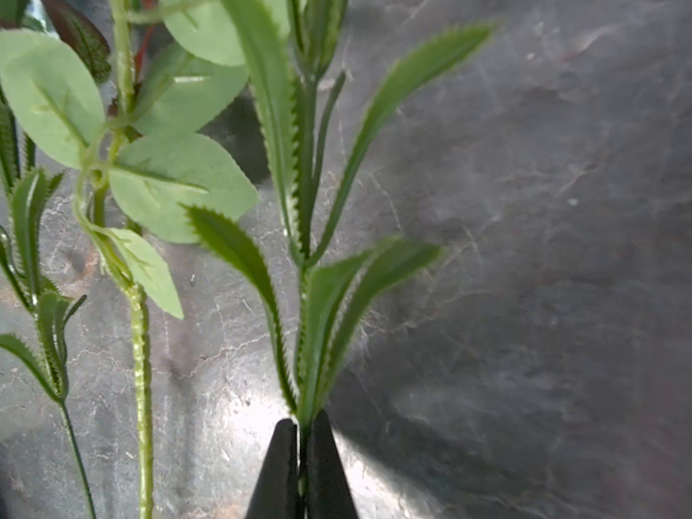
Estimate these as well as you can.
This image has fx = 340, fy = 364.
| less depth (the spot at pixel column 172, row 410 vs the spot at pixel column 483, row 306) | spot at pixel column 483, row 306 |
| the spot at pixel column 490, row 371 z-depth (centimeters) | 9 |
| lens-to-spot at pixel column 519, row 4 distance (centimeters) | 9 |
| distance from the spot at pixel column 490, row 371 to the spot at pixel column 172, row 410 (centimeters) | 11 |
